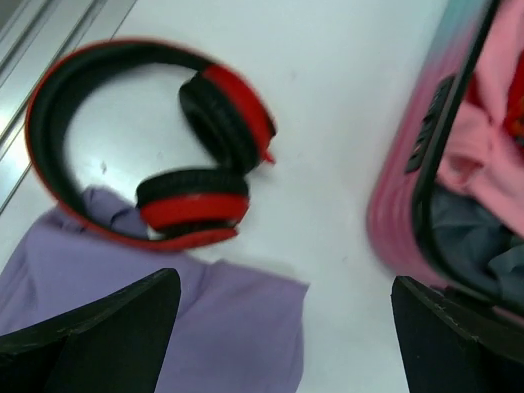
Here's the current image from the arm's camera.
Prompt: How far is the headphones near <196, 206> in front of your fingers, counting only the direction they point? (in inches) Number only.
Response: 4.4

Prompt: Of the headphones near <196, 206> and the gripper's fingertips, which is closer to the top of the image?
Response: the headphones near <196, 206>

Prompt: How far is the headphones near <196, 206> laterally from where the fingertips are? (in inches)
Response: 2.7 left

